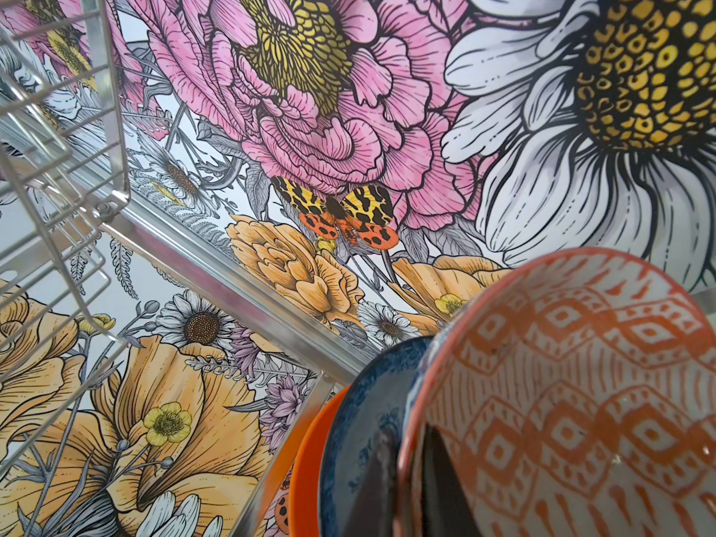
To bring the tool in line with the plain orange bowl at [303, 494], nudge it left.
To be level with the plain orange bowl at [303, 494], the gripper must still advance 3.6 cm.
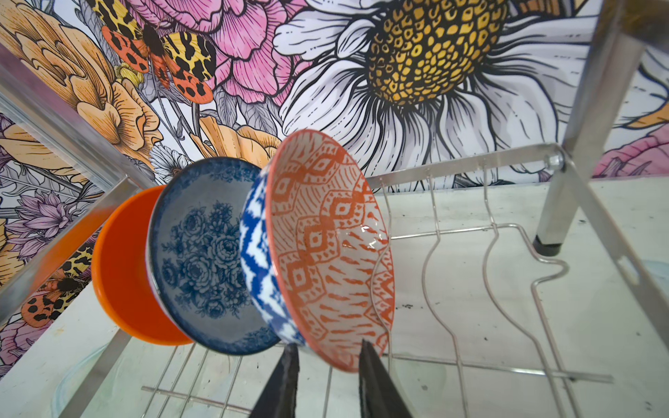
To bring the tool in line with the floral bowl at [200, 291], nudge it left.
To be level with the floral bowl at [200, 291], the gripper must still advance 5.9 cm.
